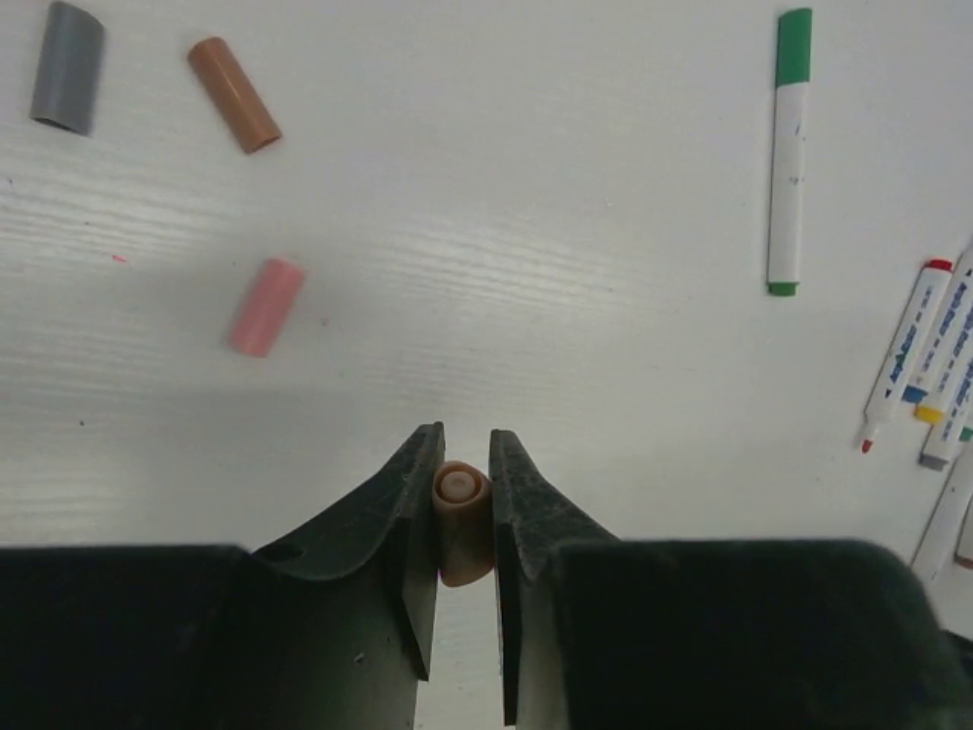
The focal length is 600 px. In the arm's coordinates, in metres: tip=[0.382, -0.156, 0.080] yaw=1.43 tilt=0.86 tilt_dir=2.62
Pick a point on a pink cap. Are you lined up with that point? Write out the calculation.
Pink cap: at (262, 318)
Going straight down, the gripper lands at: (398, 400)
Offset right in the image ≈ -0.045 m
Offset up in the image ≈ 0.030 m
Image right, in the arm's axes = (cos(yaw), sin(yaw)) = (cos(1.43), sin(1.43)) = (0.140, 0.990)
Image up, in the arm's axes = (-sin(yaw), cos(yaw)) = (-0.990, 0.140)
Move = offset right × image right + offset up × image up = -0.045 × (0.140, 0.990) + 0.030 × (-0.990, 0.140) = (-0.036, -0.040) m
Target = tip + move = (0.382, -0.156) + (-0.036, -0.040) = (0.346, -0.196) m
Length of the move = √((-0.036)² + (-0.040)²) = 0.054 m
Lined up (within 0.02 m)? 0.054 ≥ 0.02, so no
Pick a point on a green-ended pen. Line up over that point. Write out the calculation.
Green-ended pen: at (795, 23)
Going straight down, the gripper lands at: (398, 400)
Offset right in the image ≈ 0.171 m
Offset up in the image ≈ 0.153 m
Image right, in the arm's axes = (cos(yaw), sin(yaw)) = (cos(1.43), sin(1.43)) = (0.140, 0.990)
Image up, in the arm's axes = (-sin(yaw), cos(yaw)) = (-0.990, 0.140)
Move = offset right × image right + offset up × image up = 0.171 × (0.140, 0.990) + 0.153 × (-0.990, 0.140) = (-0.128, 0.191) m
Target = tip + move = (0.382, -0.156) + (-0.128, 0.191) = (0.254, 0.035) m
Length of the move = √((-0.128)² + 0.191²) = 0.230 m
Lined up already (within 0.02 m)? 0.230 ≥ 0.02, so no
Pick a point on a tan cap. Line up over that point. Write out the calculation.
Tan cap: at (215, 64)
Going straight down, the gripper lands at: (398, 400)
Offset right in the image ≈ -0.055 m
Offset up in the image ≈ 0.102 m
Image right, in the arm's axes = (cos(yaw), sin(yaw)) = (cos(1.43), sin(1.43)) = (0.140, 0.990)
Image up, in the arm's axes = (-sin(yaw), cos(yaw)) = (-0.990, 0.140)
Move = offset right × image right + offset up × image up = -0.055 × (0.140, 0.990) + 0.102 × (-0.990, 0.140) = (-0.109, -0.040) m
Target = tip + move = (0.382, -0.156) + (-0.109, -0.040) = (0.273, -0.196) m
Length of the move = √((-0.109)² + (-0.040)²) = 0.116 m
Lined up already (within 0.02 m)? 0.116 ≥ 0.02, so no
